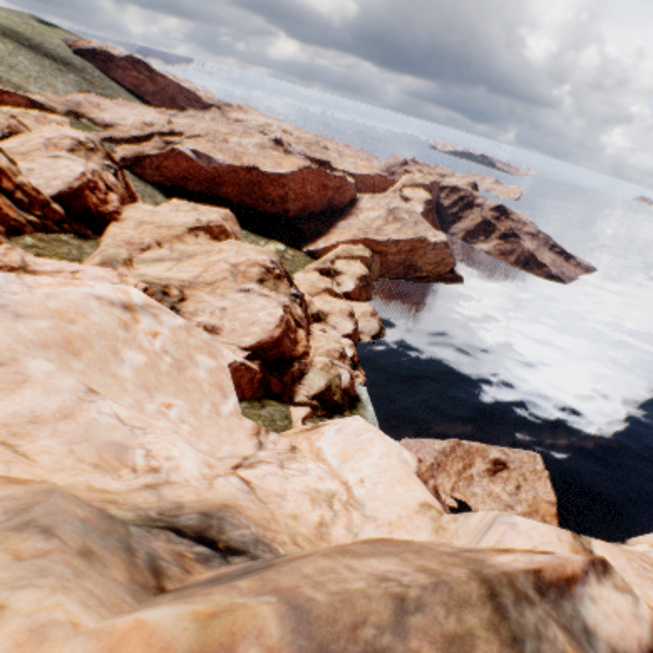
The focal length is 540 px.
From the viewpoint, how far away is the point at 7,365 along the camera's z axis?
36.9ft

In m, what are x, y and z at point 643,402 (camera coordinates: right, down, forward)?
(40.19, 9.74, 63.51)

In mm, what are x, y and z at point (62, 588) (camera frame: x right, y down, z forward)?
(-2013, 2039, 4244)

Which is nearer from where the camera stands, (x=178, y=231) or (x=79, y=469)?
(x=79, y=469)

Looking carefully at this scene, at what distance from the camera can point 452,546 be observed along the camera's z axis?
536 centimetres

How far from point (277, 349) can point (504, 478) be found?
21741 mm

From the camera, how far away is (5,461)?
876cm

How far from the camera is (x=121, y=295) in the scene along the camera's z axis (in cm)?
1627

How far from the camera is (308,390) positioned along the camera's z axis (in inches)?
1773

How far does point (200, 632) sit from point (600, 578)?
3.80 metres

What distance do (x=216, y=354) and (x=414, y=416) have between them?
35.8 metres

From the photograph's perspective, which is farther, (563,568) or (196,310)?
(196,310)

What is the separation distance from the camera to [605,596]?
186 inches

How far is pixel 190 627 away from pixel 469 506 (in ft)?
133

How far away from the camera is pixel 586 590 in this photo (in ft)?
15.4

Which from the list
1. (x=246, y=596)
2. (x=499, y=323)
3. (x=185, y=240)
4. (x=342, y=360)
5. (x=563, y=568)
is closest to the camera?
(x=246, y=596)

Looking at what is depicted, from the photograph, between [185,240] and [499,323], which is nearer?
[185,240]

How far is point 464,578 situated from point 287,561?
6.21 ft

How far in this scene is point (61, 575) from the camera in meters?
4.42

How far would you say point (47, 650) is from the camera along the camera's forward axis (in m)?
3.57

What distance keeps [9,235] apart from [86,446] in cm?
4273

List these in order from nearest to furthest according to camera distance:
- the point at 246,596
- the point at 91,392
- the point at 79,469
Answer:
the point at 246,596
the point at 79,469
the point at 91,392

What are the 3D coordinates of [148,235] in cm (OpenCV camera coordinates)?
(-1731, -876, 5578)
